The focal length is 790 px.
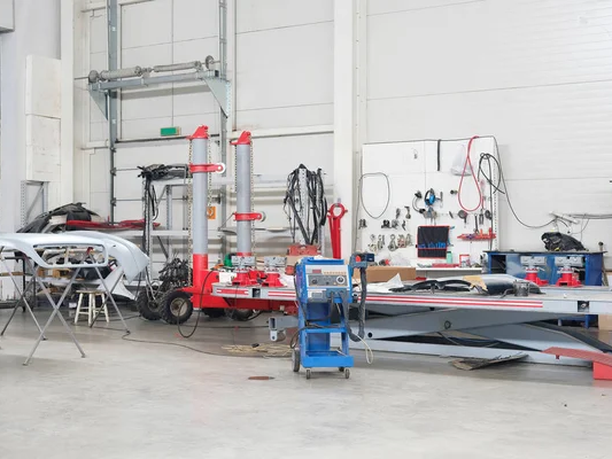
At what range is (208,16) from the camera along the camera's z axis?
11369mm

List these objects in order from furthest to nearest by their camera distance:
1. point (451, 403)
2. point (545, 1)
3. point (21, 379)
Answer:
point (545, 1), point (21, 379), point (451, 403)

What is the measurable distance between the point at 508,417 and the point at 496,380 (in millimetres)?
1093

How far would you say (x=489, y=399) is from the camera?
15.4 ft

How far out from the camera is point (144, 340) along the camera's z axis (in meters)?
7.57

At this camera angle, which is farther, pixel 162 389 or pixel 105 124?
pixel 105 124

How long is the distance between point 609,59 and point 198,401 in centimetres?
646

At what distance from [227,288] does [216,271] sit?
32.0 inches

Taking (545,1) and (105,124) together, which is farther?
(105,124)

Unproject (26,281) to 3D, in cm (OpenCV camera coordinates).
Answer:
(-403, 76, 1152)

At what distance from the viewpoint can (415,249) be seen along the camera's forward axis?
9518mm

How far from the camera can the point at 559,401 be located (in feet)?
15.3

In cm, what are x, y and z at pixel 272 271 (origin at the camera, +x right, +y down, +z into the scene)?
(-29, 36, 686)

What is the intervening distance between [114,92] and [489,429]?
966 cm

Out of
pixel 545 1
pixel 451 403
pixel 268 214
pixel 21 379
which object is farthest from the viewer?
pixel 268 214

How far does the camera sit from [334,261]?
5.64 m

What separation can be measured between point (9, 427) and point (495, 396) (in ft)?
9.09

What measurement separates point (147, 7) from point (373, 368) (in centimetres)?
807

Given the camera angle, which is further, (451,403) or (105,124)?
(105,124)

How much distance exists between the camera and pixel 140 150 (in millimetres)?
11957

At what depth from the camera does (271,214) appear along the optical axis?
35.5 ft

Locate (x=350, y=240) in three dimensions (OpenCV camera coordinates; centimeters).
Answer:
(56, 14, 983)

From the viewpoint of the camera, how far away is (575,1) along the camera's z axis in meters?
9.02
